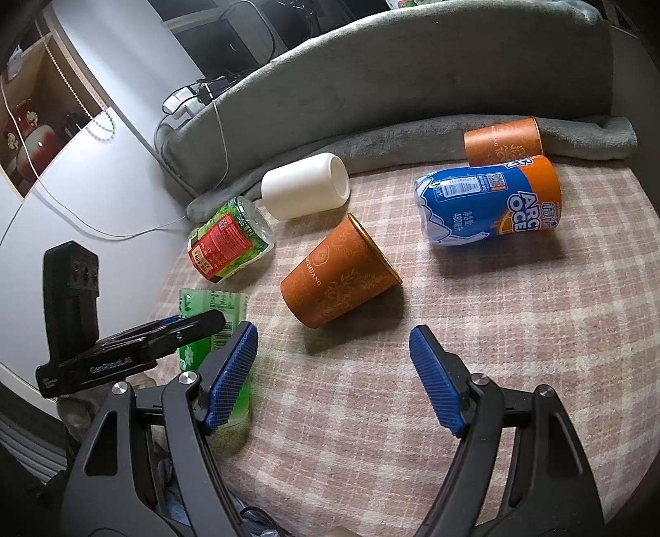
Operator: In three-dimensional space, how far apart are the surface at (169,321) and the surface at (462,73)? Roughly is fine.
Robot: Roughly 0.41 meters
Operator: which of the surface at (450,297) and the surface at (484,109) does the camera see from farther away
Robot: The surface at (484,109)
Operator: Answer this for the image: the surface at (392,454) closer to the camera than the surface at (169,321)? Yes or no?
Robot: Yes
